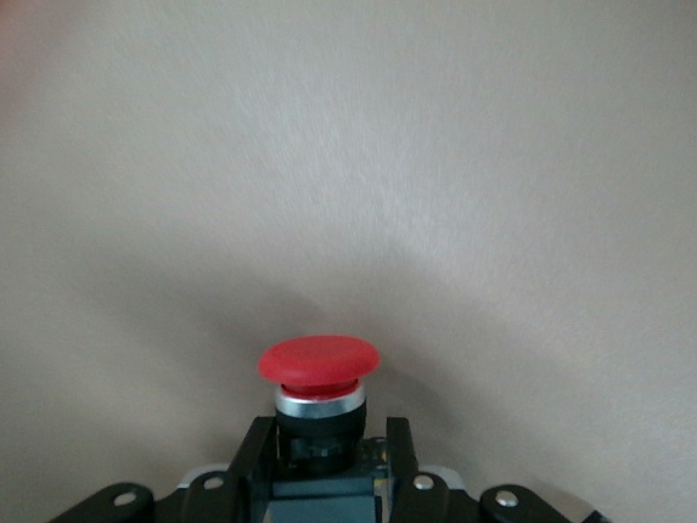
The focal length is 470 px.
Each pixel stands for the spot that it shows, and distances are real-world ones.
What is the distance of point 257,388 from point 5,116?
142 mm

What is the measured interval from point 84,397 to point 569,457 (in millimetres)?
192

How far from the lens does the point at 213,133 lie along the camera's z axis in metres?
0.181

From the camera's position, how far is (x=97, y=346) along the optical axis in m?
0.185

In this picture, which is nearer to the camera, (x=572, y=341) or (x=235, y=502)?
(x=235, y=502)

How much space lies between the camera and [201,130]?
0.181 metres

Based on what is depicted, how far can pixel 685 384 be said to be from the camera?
0.589ft

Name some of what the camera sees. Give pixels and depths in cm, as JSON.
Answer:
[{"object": "red button", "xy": [319, 366], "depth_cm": 13.5}]

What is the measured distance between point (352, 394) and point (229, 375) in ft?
0.218

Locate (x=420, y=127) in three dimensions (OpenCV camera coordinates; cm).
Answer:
(2.7, -5.1, 17.9)

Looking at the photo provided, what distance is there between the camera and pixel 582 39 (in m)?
0.177

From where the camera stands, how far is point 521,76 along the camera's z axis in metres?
0.178

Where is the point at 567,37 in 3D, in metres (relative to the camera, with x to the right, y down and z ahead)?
(0.083, -0.085, 0.177)

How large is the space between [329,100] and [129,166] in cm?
8.1

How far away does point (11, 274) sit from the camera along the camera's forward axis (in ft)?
0.605

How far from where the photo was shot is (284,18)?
0.589 ft

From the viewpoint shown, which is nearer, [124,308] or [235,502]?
[235,502]

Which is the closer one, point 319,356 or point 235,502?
point 235,502
